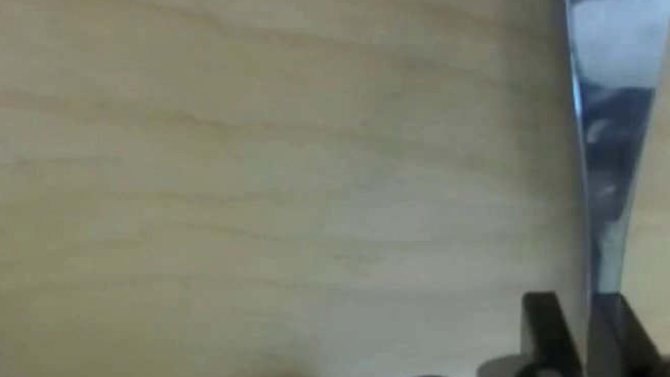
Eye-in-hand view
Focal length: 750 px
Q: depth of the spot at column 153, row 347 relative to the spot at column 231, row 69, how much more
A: 1.1 in
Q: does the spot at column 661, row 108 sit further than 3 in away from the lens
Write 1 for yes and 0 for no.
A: 1
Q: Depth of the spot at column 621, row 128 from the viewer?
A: 6.4 in
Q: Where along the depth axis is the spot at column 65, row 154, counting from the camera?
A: 7.0 in
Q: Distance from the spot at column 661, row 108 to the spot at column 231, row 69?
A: 3.8 in
